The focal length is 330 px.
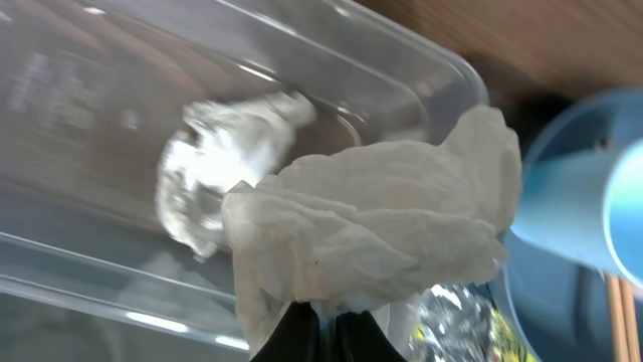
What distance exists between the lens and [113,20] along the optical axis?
191 mm

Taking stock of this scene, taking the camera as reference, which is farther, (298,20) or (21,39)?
(21,39)

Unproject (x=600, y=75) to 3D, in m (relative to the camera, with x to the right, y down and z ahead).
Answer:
(0.226, -0.087, 0.264)

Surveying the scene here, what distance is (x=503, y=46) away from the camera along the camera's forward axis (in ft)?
0.807

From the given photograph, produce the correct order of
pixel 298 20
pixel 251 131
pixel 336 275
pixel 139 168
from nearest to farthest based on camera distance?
1. pixel 336 275
2. pixel 298 20
3. pixel 251 131
4. pixel 139 168

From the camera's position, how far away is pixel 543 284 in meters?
0.249

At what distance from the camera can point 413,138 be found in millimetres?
170

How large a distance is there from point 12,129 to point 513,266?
1.106 ft

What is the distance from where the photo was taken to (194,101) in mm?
201

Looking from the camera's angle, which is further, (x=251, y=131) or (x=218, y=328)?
(x=218, y=328)

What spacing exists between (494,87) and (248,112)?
18.4 centimetres

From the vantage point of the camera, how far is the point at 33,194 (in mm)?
183

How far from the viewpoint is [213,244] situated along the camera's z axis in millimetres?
188

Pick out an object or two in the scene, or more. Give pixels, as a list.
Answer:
- crumpled white tissue (382, 231)

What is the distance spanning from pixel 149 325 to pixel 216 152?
0.117 m

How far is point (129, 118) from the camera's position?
0.634ft

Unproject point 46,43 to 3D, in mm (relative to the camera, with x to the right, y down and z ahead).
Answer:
(-159, -79, 185)

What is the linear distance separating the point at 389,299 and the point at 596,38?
12.28 inches
